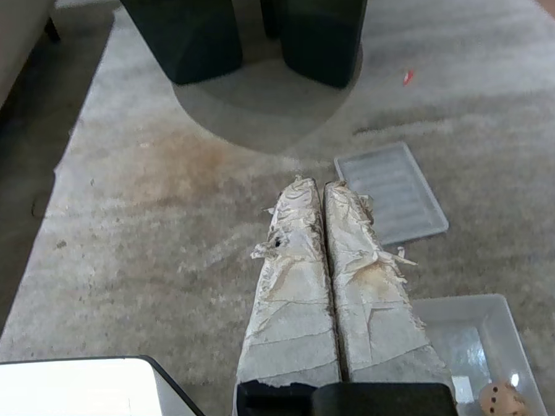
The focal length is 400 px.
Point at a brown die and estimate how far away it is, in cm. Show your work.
Location: (501, 400)
Endpoints: (478, 399), (524, 399)
Size in the image = 524 - 478 = 46 px
Actual size ≈ 6.6 cm
Distance = focal length * actual size / size in the image = 400 * 6.6 / 46 = 57.4 cm
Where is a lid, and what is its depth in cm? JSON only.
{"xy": [391, 189], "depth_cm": 92.1}
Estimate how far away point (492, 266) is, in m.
0.782
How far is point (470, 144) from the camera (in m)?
0.982
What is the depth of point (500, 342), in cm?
67.2
